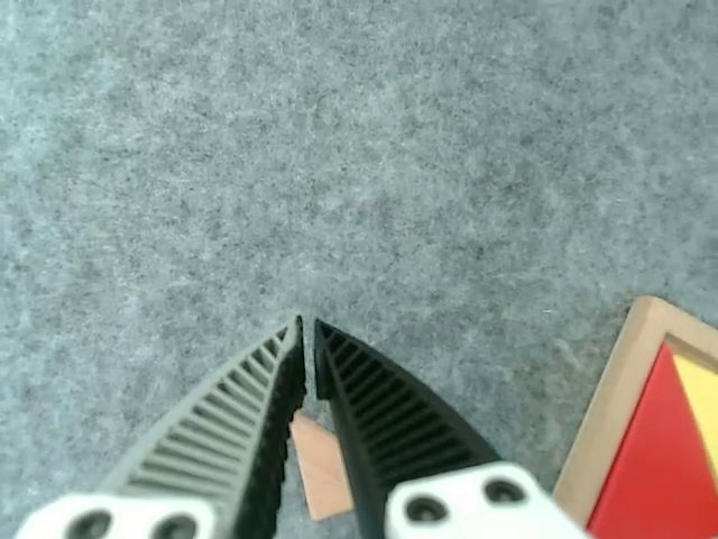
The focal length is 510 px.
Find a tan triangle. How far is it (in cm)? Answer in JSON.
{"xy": [328, 491], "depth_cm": 15.7}
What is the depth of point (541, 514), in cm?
7.0
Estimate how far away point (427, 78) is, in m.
0.183
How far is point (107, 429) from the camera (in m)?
0.157
